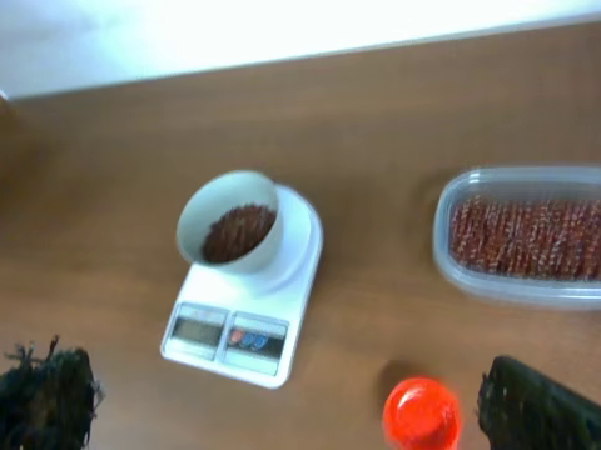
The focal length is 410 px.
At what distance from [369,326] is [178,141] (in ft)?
1.466

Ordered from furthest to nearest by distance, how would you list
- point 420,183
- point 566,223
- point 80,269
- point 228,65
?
point 228,65
point 80,269
point 420,183
point 566,223

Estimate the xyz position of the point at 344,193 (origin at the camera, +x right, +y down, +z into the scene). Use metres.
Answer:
(0.055, -0.040, 0.508)

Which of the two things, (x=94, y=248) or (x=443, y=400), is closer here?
(x=443, y=400)

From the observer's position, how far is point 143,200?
0.621m

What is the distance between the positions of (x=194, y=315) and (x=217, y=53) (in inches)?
19.34

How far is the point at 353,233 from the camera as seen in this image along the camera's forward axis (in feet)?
1.552

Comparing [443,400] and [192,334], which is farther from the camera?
[192,334]

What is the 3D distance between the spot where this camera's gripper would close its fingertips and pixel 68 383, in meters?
0.047

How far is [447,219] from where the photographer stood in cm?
37.0

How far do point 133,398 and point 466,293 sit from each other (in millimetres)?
375

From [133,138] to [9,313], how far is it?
34.0cm

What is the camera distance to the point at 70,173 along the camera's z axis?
72.2 centimetres

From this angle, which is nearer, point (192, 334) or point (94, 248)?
point (192, 334)

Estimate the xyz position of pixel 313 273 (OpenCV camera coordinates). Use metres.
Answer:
(0.014, 0.052, 0.443)

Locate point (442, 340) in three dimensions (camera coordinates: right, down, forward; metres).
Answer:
(0.133, 0.108, 0.382)

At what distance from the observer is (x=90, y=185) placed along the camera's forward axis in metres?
0.682

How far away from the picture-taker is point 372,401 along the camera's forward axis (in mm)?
373

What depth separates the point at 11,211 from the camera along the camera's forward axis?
71.8 centimetres

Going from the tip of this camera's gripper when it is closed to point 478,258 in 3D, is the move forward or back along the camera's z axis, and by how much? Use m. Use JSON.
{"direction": "forward", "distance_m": 0.267}

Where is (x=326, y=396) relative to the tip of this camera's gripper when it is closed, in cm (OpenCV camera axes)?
(2.6, 12.9, 29.3)

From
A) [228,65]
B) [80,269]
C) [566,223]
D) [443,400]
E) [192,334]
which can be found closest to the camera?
[443,400]

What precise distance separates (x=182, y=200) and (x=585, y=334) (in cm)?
50.1

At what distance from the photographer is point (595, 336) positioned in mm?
346

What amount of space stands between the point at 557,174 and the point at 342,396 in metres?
0.277

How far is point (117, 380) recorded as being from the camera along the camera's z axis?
1.534ft

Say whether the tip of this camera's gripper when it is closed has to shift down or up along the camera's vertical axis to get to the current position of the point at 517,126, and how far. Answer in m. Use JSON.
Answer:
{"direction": "up", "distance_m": 0.151}
